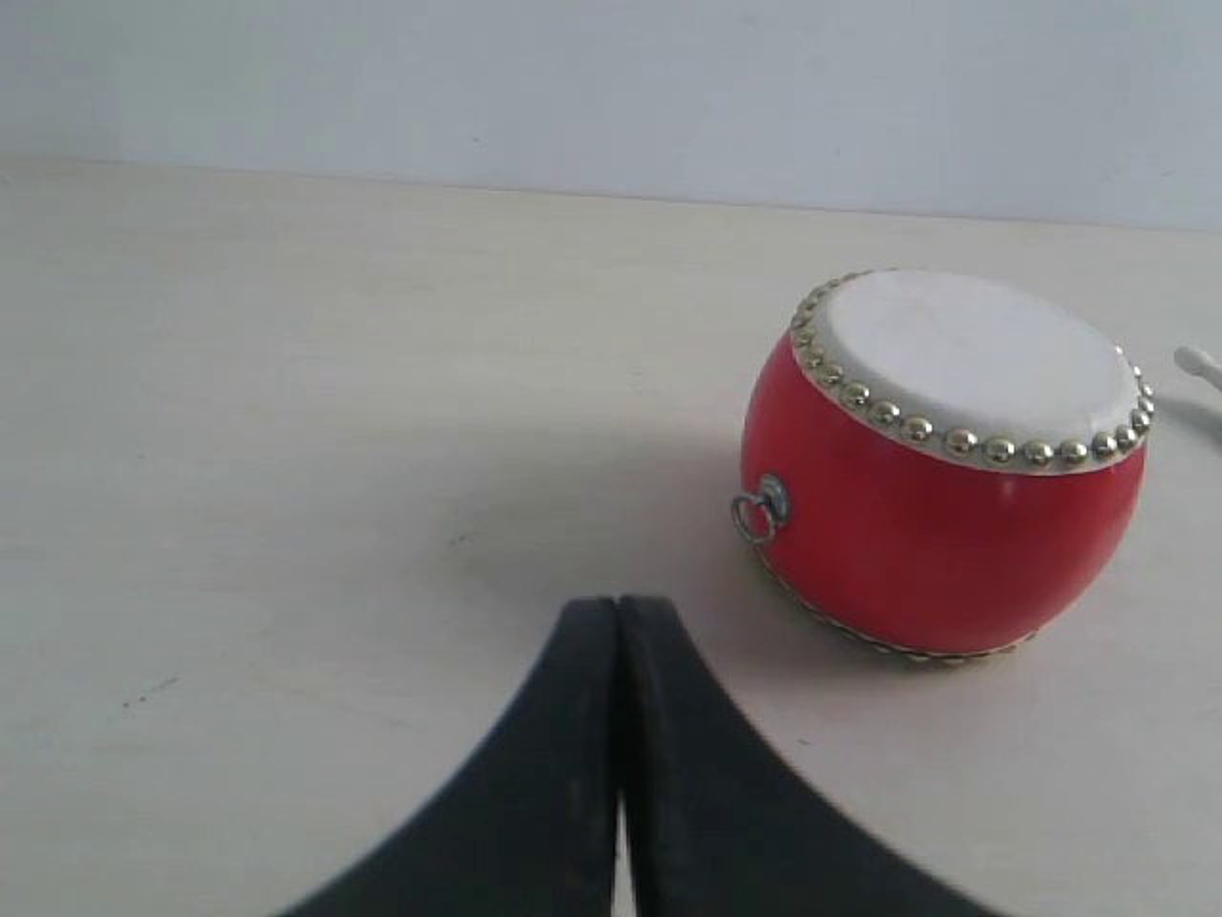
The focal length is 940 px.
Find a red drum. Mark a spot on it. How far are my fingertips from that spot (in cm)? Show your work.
Where the fingertips would meet: pixel (620, 664), depth ≈ 12.0 cm
Red drum: pixel (944, 438), depth ≈ 28.7 cm
Ahead = object depth - fingertip depth = 28.7 - 12.0 = 16.7 cm
Right of the fingertips ≈ 10.1 cm
Down from the fingertips ≈ -2.5 cm
Total distance = √(ahead² + right² + down²) = √(16.7² + 10.1² + (-2.5)²) = 19.7 cm
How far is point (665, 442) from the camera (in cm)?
44.0
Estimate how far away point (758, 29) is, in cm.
61.2
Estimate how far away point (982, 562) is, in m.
0.30
